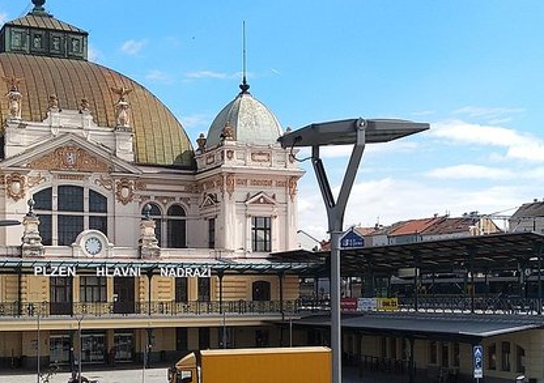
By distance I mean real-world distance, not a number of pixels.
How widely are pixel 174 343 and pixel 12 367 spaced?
43.4 feet

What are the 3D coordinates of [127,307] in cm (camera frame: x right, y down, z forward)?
(-1094, 881, 7301)

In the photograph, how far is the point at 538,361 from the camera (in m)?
52.6

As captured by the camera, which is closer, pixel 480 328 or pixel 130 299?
pixel 480 328

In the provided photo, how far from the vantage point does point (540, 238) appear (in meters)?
52.3

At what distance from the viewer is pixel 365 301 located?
69.5 meters

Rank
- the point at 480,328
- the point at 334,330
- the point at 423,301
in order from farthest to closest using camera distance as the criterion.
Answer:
the point at 423,301, the point at 480,328, the point at 334,330

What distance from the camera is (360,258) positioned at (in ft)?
229

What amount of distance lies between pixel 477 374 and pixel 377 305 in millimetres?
26605

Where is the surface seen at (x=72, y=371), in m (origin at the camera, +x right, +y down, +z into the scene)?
(-13.87, 12.56, 66.95)

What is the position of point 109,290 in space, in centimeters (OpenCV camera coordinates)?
(-1266, 773, 7498)

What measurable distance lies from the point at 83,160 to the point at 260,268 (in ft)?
56.1

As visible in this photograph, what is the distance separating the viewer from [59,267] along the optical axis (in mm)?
70785

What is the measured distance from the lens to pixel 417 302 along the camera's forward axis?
218ft

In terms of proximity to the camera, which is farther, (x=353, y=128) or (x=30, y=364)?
(x=30, y=364)

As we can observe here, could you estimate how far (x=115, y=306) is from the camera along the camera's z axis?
7268 cm

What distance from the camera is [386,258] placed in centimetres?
6809

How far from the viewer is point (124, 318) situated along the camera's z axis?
70638 mm

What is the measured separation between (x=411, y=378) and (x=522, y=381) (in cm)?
1262

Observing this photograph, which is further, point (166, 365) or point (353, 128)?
point (166, 365)

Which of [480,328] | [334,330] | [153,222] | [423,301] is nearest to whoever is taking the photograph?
[334,330]

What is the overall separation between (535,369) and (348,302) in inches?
761

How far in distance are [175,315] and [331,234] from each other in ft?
193
